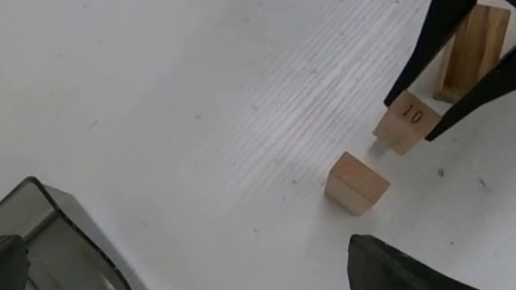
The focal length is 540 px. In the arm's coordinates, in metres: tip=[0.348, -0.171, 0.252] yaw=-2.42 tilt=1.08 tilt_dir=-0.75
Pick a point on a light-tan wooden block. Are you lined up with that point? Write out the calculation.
Light-tan wooden block: pixel (411, 118)
Going straight down, the gripper lands at: (260, 271)
Gap right in the image ≈ 0.090 m
Gap up in the image ≈ 0.077 m
Image right, in the arm's axes = (cos(yaw), sin(yaw)) = (cos(-2.42), sin(-2.42)) = (-0.751, -0.661)
Image up, in the arm's axes = (-sin(yaw), cos(yaw)) = (0.661, -0.751)
Move = gap right × image right + gap up × image up = 0.090 × (-0.751, -0.661) + 0.077 × (0.661, -0.751) = (-0.017, -0.117) m
Target = tip + move = (0.348, -0.171) + (-0.017, -0.117) = (0.331, -0.288) m
Length of the move = √((-0.017)² + (-0.117)²) = 0.118 m
Lined up (within 0.02 m)? 0.118 ≥ 0.02, so no
